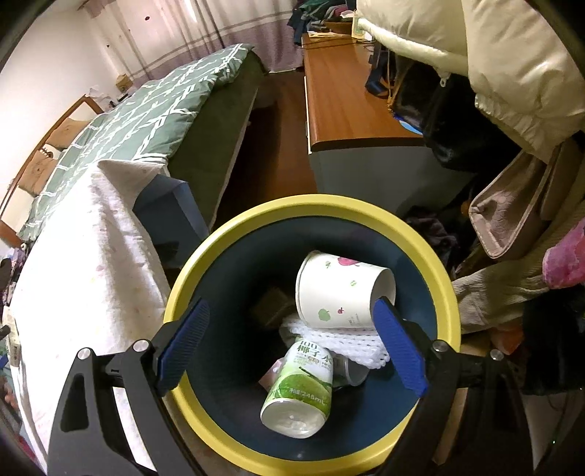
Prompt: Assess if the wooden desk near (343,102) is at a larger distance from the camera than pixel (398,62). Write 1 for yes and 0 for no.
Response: 1

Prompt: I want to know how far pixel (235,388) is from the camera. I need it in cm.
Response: 18.0

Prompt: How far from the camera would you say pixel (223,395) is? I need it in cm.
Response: 16.0

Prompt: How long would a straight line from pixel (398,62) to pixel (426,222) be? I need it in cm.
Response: 41.1

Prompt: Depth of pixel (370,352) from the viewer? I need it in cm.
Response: 17.4

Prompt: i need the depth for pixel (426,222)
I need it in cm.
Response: 53.2

